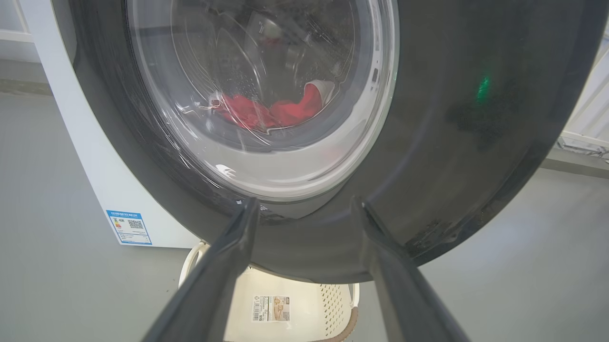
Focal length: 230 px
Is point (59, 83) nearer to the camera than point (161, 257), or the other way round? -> point (59, 83)
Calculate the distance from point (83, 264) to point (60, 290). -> 6.1 cm
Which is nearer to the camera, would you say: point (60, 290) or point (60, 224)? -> point (60, 290)
